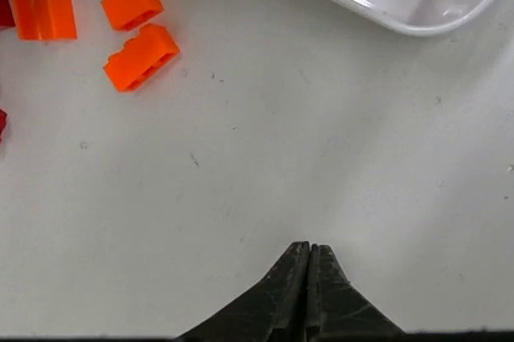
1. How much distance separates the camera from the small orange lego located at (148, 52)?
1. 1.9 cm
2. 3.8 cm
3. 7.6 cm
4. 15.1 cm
4
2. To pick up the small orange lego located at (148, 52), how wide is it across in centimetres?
1.2 cm
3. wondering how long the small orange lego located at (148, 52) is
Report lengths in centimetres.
2.5 cm
